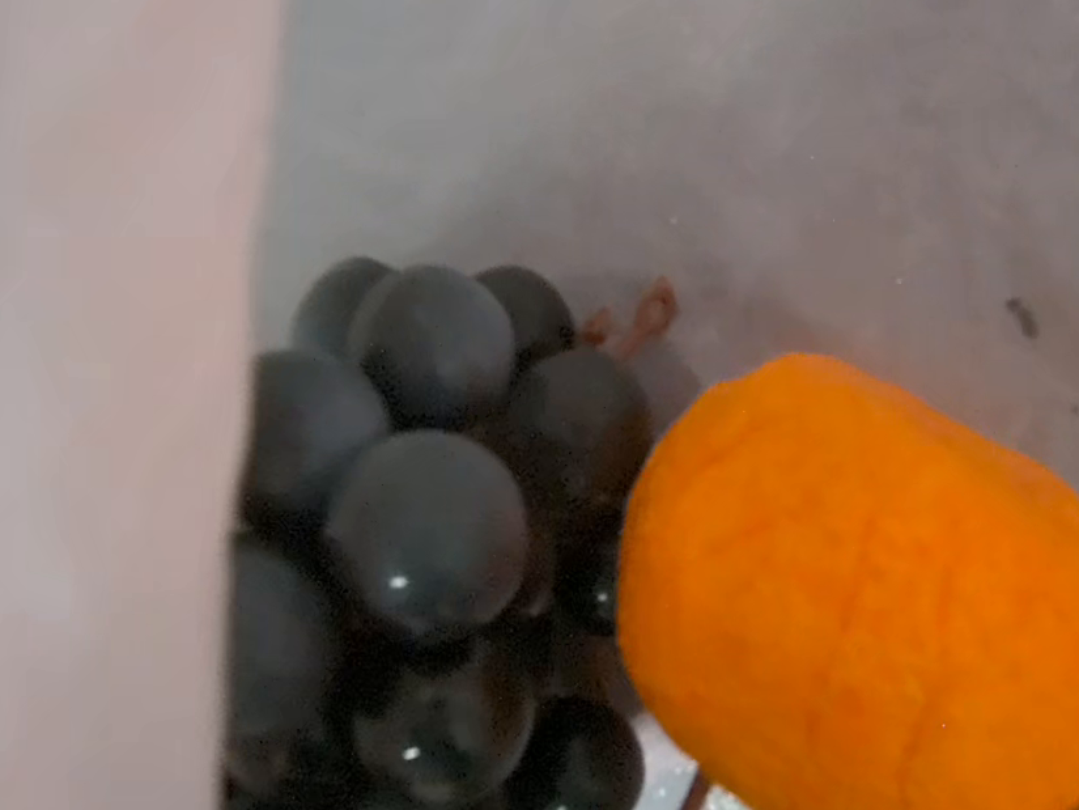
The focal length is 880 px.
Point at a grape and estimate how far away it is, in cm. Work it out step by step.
Pixel: (421, 562)
Opposite edges: (366, 451), (496, 618)
Apparent span = sqrt((496 - 366)^2 + (618 - 451)^2) = 212 px
Real span: about 1.9 cm
Depth = focal length * real span / apparent span = 880 * 1.9 / 212 = 7.9 cm
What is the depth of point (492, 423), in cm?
9.8
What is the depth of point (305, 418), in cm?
8.4
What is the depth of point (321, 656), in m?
0.083
